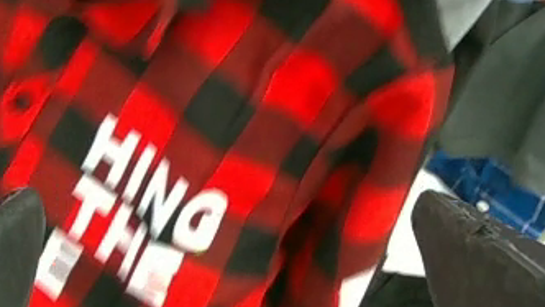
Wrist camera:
gripper pushed 8.5 centimetres where it points... still short of the red-and-black buffalo plaid shirt seen at (x=215, y=89)? (Y/N) -> Y.
left or right to line up w/ the red-and-black buffalo plaid shirt seen at (x=215, y=89)? -> Easy: left.
